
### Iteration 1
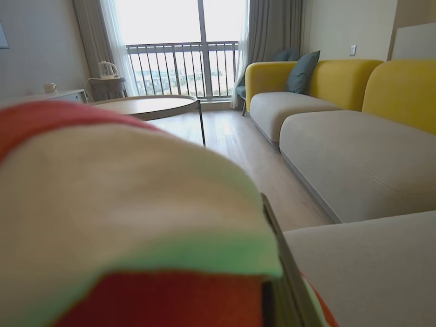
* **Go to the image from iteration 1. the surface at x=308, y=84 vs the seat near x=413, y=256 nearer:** The seat near x=413, y=256
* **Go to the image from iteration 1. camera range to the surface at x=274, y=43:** 10.8 ft

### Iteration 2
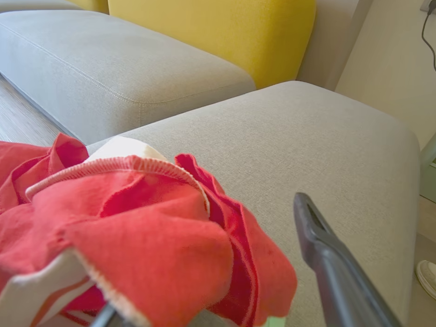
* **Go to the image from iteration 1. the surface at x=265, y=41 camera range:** 10.8 ft
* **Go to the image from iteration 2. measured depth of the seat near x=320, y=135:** 1.5 ft
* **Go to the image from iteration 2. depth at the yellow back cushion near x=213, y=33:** 3.2 ft
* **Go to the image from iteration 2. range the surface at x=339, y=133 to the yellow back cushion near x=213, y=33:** 2.5 ft
